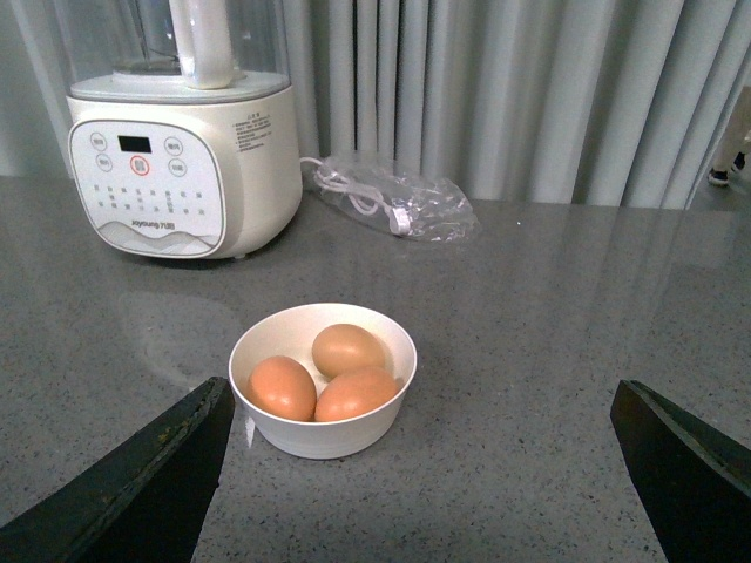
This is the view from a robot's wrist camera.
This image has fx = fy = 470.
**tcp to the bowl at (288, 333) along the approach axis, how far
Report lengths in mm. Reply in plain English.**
Along the gripper's pointing direction, the bowl at (288, 333) lies ahead of the fingertips by 205mm.

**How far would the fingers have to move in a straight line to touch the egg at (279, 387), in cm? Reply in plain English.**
The Euclidean distance from the gripper fingertips to the egg at (279, 387) is 19.9cm.

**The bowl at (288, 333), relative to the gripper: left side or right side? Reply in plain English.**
Horizontally, the bowl at (288, 333) is offset from the gripper to the left.

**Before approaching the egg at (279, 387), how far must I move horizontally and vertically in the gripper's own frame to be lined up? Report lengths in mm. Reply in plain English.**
In the gripper frame, pointing the fingers straight at the egg at (279, 387) calls for a shift of 67mm left and 125mm down.

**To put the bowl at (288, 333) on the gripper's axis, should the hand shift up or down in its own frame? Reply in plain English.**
To aim directly at the bowl at (288, 333), the end effector must shift, in its own frame, down.

